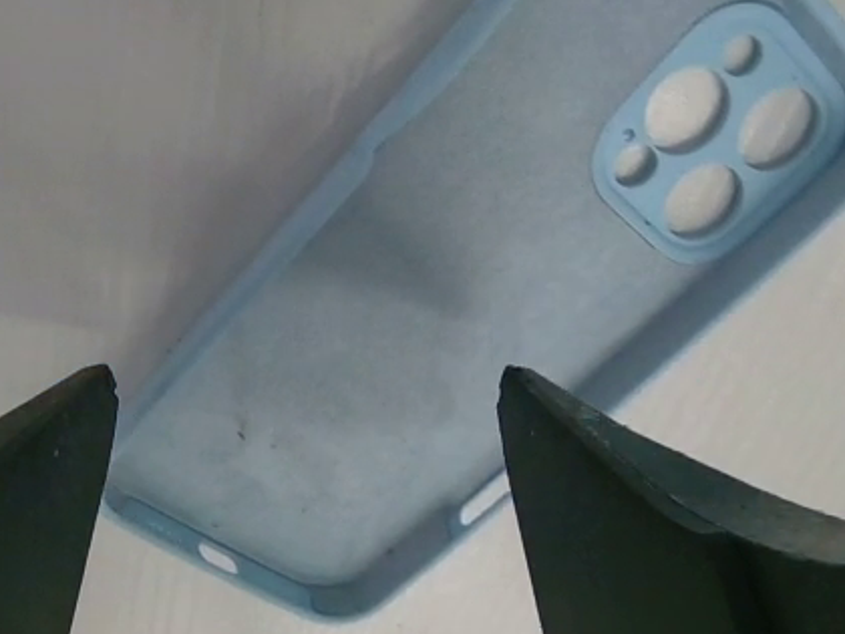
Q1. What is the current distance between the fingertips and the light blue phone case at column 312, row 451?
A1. about 37 millimeters

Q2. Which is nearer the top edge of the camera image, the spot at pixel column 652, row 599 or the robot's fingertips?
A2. the robot's fingertips

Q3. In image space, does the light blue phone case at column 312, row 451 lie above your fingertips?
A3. no

